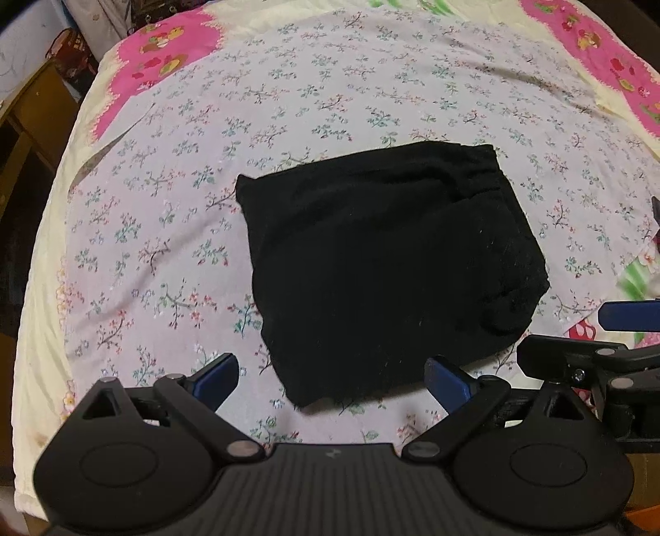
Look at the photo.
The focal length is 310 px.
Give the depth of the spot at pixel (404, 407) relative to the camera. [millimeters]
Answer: 224 millimeters.
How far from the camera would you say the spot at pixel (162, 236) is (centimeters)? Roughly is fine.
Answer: 31 centimeters.
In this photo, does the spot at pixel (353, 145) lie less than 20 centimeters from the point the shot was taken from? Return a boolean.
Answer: False
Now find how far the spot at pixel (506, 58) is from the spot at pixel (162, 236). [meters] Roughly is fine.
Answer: 0.71 meters.
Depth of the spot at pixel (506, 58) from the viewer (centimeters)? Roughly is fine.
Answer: 43 centimeters.
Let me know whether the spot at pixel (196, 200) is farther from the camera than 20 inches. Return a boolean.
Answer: False
